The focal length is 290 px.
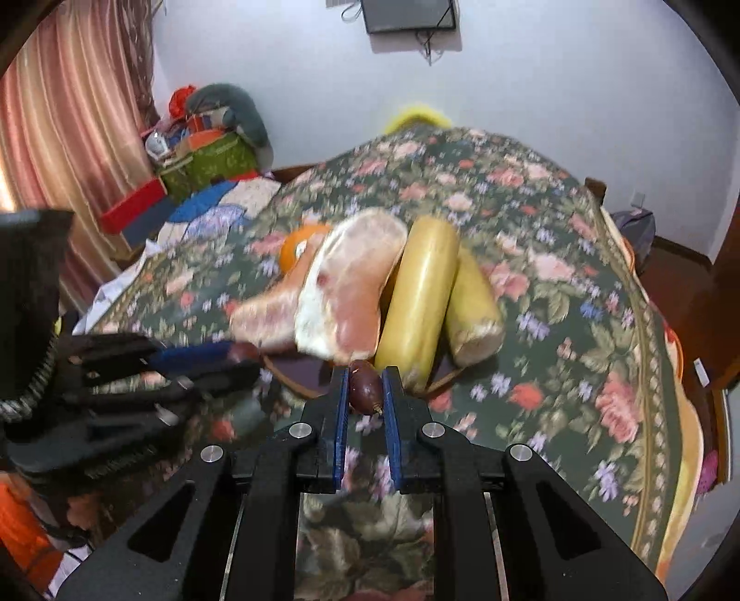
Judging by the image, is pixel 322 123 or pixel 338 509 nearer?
pixel 338 509

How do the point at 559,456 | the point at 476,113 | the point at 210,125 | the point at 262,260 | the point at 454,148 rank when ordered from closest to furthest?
1. the point at 559,456
2. the point at 262,260
3. the point at 454,148
4. the point at 476,113
5. the point at 210,125

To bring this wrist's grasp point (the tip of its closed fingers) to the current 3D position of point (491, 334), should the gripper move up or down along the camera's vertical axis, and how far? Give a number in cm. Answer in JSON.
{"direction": "up", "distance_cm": 2.1}

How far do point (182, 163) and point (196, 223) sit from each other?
0.76 meters

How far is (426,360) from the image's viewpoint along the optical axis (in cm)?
14.9

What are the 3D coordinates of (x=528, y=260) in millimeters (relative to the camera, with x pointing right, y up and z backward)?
(174, 49, -261)

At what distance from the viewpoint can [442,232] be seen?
16.7 centimetres

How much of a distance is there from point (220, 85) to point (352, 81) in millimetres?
757

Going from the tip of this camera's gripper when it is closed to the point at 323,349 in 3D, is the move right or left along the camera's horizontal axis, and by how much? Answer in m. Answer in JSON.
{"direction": "left", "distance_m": 0.023}

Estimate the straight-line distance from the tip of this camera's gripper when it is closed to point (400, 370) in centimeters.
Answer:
2.6

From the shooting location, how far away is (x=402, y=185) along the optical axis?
413 mm

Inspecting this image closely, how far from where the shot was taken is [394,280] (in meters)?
0.19

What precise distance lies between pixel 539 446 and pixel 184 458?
23.1 centimetres

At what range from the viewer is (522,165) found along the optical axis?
41.2 centimetres

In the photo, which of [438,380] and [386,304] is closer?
[438,380]

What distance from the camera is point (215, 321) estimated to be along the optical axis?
25.0 centimetres

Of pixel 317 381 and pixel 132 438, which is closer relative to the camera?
pixel 132 438

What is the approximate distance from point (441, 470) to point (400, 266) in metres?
0.14

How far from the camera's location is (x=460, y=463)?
0.206 ft

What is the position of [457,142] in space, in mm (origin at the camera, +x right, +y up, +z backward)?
(189, 323, -474)

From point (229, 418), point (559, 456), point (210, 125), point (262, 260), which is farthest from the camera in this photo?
point (210, 125)

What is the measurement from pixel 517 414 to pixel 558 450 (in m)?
0.04

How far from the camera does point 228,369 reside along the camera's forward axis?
13.8 cm

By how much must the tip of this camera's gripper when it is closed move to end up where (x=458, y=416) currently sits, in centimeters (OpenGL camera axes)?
(5.7, -2.9, -2.7)

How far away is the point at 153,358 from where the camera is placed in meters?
0.13

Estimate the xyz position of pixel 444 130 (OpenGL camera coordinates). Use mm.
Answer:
(173, 368, -497)

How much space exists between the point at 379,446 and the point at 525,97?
4.726ft
